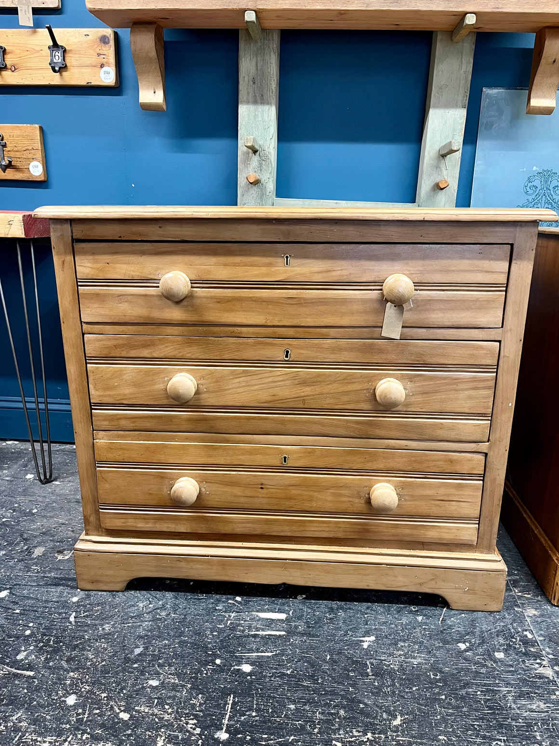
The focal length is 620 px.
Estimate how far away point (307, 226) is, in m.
1.160
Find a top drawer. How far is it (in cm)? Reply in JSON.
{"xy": [295, 262], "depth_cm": 117.9}
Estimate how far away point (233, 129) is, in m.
1.629
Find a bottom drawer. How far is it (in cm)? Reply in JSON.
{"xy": [290, 492], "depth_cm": 128.9}
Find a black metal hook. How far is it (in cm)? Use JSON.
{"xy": [55, 51], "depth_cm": 163.4}
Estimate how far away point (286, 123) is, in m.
1.613
